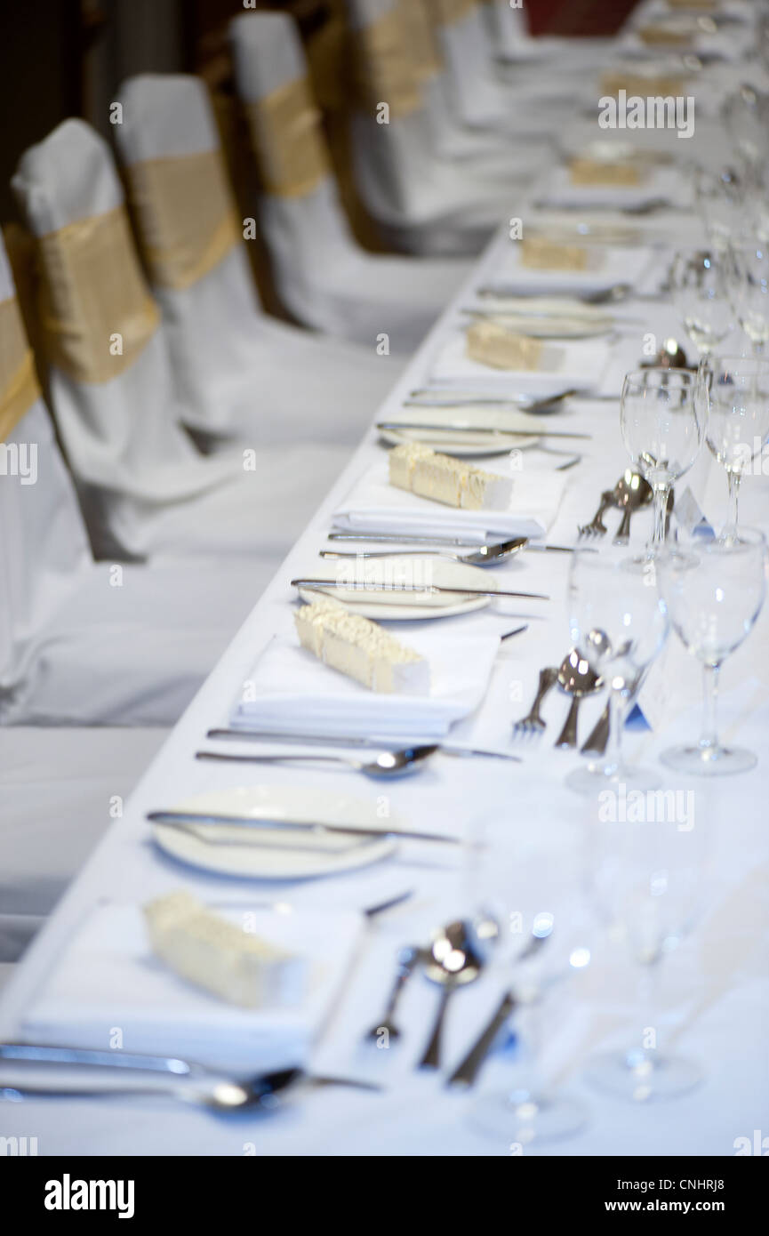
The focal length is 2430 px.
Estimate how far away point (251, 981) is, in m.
1.473
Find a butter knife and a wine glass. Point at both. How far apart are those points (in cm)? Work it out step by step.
Butter knife: at (293, 826), depth ≈ 166.2 cm
Wine glass: at (648, 918), depth ≈ 144.7 cm
Offset in the image plane ≈ 22.2 cm
Depth offset = 166.2 - 144.7 = 21.5 cm
Straight-line distance = √(offset in the image plane² + depth offset²) = √(22.2² + 21.5²) = 30.9 cm
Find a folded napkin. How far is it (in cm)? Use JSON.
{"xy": [182, 1007], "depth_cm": 148.1}
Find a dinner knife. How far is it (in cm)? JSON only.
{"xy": [348, 742], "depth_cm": 180.9}
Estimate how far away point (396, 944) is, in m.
1.574
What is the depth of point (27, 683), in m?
2.531
